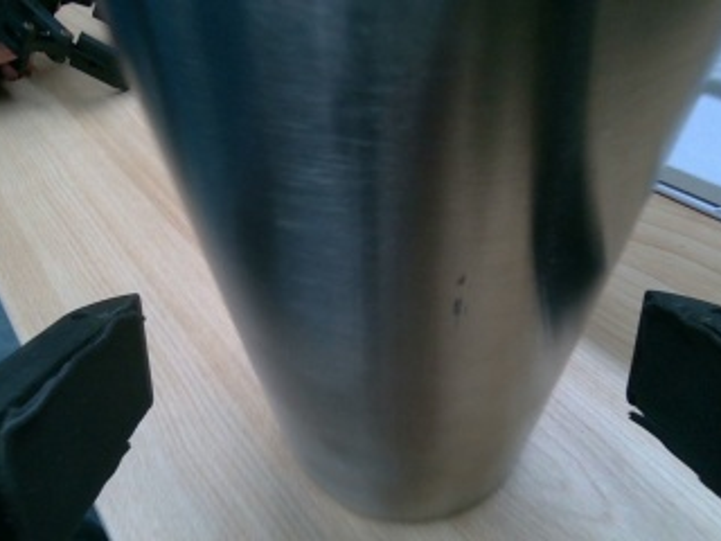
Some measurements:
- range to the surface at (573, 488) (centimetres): 15.3
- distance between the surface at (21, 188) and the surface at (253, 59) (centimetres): 28.3
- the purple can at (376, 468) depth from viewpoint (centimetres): Not visible
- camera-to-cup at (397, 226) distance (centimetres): 6.9
